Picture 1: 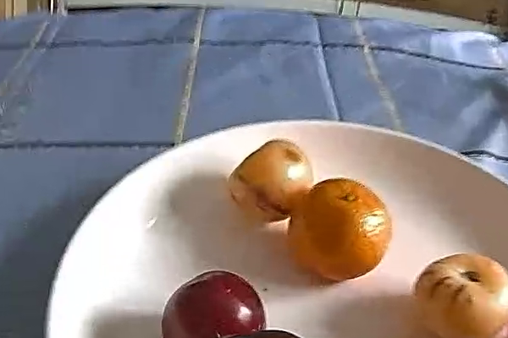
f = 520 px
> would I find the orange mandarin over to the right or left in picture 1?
right
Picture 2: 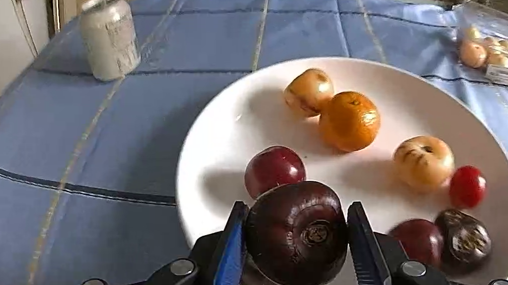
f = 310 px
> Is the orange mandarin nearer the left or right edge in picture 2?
right
